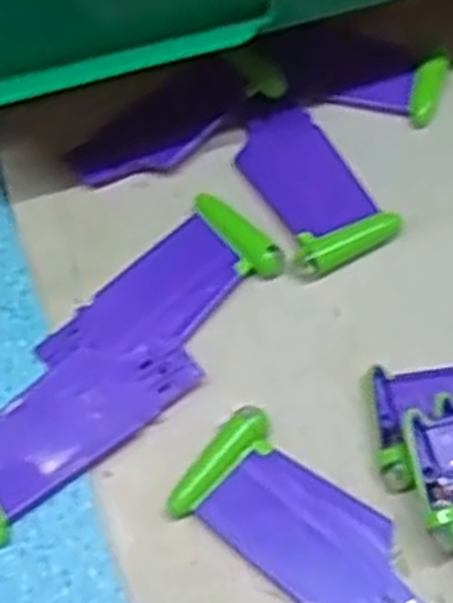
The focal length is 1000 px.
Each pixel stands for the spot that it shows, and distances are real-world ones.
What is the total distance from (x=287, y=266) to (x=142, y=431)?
0.082 m

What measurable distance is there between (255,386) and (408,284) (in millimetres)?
69

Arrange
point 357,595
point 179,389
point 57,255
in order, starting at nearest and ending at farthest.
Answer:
point 357,595 < point 179,389 < point 57,255

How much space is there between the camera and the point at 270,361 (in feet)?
1.179

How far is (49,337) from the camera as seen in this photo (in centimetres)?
37.0

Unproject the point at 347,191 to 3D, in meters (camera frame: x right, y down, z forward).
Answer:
(0.047, -0.043, 0.388)

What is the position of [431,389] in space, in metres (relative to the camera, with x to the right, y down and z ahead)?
(0.071, 0.031, 0.345)

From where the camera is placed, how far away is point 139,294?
1.216 ft

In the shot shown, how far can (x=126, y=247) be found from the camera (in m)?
0.386

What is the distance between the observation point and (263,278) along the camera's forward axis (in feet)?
1.226

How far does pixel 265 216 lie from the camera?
0.384 meters

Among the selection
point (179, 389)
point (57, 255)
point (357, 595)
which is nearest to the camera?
point (357, 595)

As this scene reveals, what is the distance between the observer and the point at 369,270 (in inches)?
14.65

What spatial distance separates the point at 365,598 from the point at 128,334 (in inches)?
4.83

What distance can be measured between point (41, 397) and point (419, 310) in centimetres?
13.9

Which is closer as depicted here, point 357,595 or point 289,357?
point 357,595

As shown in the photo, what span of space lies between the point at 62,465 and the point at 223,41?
157 millimetres

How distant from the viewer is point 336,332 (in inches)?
14.28

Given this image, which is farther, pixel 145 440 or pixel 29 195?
pixel 29 195

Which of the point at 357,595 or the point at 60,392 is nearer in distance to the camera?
the point at 357,595

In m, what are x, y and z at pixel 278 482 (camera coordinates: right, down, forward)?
(0.017, 0.060, 0.333)

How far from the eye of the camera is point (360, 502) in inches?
12.98

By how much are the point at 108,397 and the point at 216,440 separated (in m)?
0.042
